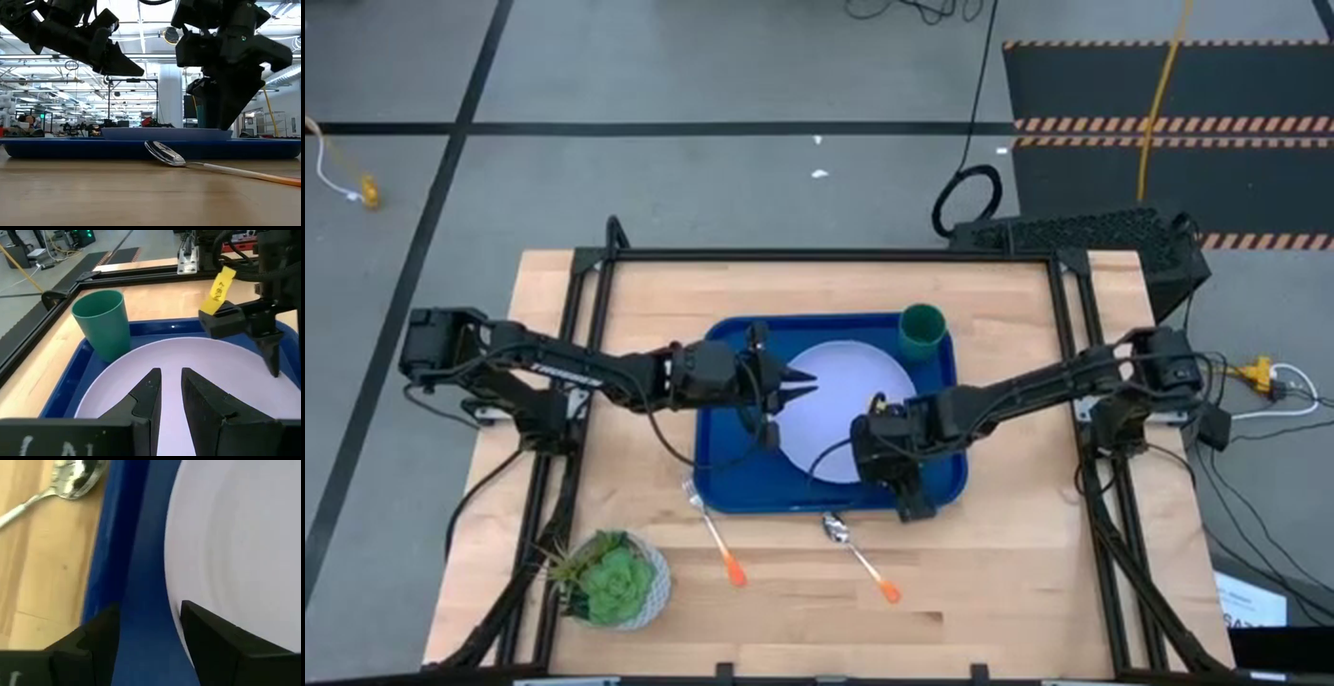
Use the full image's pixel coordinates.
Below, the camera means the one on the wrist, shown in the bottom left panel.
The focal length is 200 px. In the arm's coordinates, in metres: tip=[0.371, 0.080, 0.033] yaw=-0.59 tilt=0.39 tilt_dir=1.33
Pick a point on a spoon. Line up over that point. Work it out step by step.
Spoon: pixel (14, 513)
Where the gripper would land: (152, 600)
Gap right in the image ≈ -0.104 m
Gap up in the image ≈ 0.065 m
Image right, in the arm's axes = (cos(yaw), sin(yaw)) = (cos(-0.59), sin(-0.59)) = (0.831, -0.556)
Image up, in the arm's axes = (-sin(yaw), cos(yaw)) = (0.556, 0.831)
Move = gap right · image right + gap up · image up = -0.104 · (0.831, -0.556) + 0.065 · (0.556, 0.831) = (-0.050, 0.112) m
New position = tip + move = (0.371, 0.080) + (-0.050, 0.112) = (0.321, 0.192) m
Length of the move = √((-0.050)² + 0.112²) = 0.123 m
Lined up before the move (within 0.02 m)? 0.123 ≥ 0.02, so no
